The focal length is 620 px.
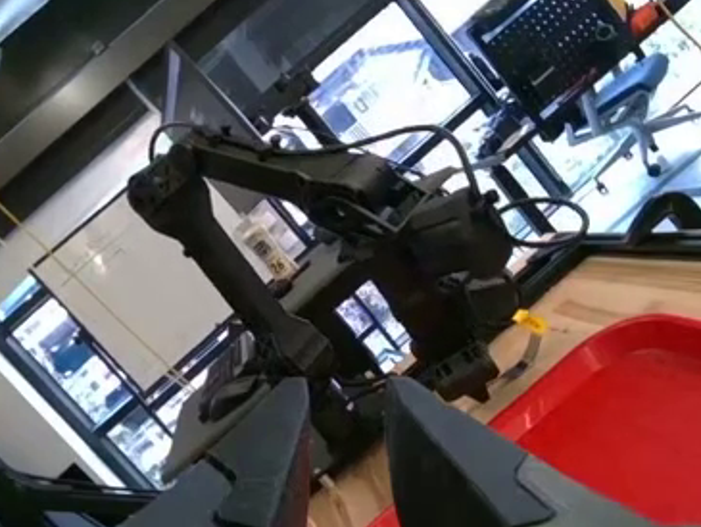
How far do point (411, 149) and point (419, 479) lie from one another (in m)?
3.428

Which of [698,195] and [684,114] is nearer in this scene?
[698,195]

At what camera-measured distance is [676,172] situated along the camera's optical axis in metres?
3.376

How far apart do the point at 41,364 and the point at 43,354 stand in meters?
0.054

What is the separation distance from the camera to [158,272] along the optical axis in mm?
3149

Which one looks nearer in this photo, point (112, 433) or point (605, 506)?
point (605, 506)

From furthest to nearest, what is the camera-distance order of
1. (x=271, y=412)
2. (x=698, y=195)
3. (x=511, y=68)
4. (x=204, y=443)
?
(x=698, y=195), (x=511, y=68), (x=204, y=443), (x=271, y=412)

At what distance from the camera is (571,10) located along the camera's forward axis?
2.332m

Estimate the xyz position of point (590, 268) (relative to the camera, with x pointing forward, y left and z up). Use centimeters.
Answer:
(75.3, -27.5, -0.7)

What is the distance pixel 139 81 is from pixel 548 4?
2035 mm

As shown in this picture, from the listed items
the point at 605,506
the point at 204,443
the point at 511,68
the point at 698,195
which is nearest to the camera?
the point at 605,506

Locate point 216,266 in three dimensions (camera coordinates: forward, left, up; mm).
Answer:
(694, 152, -3)

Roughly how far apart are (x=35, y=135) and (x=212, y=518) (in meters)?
3.539

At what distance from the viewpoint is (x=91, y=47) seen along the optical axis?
10.434ft

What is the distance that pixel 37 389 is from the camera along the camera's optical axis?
3174mm

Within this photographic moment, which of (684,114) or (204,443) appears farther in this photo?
(684,114)

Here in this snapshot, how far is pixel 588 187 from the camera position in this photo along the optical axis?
3.526 meters

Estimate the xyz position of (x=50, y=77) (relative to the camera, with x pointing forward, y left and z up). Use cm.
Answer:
(315.2, 155.4, 96.0)

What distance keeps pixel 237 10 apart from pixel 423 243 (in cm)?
318.0

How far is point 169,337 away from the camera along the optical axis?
318.1 cm

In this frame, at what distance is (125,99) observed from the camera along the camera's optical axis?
324.3 cm

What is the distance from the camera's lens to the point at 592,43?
2359 millimetres

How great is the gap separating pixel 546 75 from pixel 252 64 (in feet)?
5.428
